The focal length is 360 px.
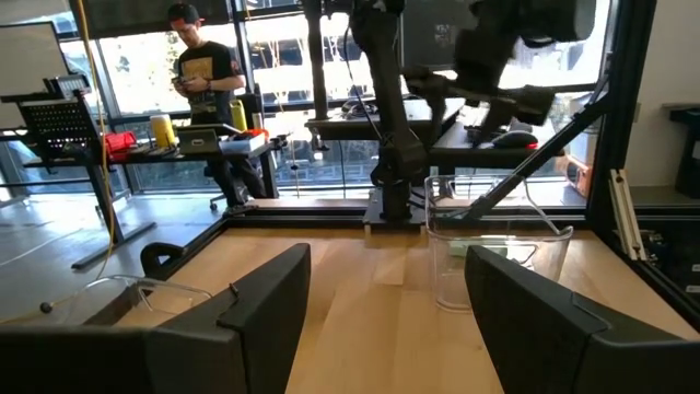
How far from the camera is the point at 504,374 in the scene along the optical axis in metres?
0.082

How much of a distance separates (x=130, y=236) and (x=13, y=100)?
1.279 meters

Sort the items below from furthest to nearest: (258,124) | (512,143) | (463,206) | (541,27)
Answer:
(258,124) → (512,143) → (463,206) → (541,27)

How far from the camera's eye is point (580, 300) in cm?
6.9

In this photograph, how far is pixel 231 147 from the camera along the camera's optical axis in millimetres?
2074

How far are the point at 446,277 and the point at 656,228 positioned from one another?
0.413 meters

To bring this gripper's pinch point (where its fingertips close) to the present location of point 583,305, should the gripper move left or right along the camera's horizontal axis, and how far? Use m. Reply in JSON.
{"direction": "right", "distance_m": 0.033}

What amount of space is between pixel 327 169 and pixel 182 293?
8.517 feet

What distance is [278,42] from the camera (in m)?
3.221

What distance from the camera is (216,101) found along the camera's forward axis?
7.860 feet

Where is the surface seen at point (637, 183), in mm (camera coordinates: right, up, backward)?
(2454, 143, -3024)

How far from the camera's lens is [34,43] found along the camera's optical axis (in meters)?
2.983

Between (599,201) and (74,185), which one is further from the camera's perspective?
(74,185)

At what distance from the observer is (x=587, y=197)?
0.645 meters

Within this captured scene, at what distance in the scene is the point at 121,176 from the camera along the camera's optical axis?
381.3 centimetres

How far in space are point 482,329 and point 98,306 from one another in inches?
22.43

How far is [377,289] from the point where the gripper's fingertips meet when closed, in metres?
0.435

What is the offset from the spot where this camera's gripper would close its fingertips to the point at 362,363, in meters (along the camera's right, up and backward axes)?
(0.000, -0.164, -0.285)

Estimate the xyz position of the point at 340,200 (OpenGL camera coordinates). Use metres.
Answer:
(-0.030, -0.002, -0.858)

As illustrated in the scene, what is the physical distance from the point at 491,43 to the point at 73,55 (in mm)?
4293

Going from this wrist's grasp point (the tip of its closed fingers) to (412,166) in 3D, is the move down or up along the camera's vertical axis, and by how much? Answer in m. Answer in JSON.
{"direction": "up", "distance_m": 0.078}

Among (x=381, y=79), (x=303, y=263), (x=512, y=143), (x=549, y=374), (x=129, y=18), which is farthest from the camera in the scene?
(x=129, y=18)

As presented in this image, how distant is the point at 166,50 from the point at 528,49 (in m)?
3.836

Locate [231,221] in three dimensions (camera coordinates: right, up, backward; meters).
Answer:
(-0.272, -0.048, -0.789)

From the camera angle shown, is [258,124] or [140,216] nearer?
[258,124]

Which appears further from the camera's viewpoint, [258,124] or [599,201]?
[258,124]

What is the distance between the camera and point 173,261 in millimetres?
636
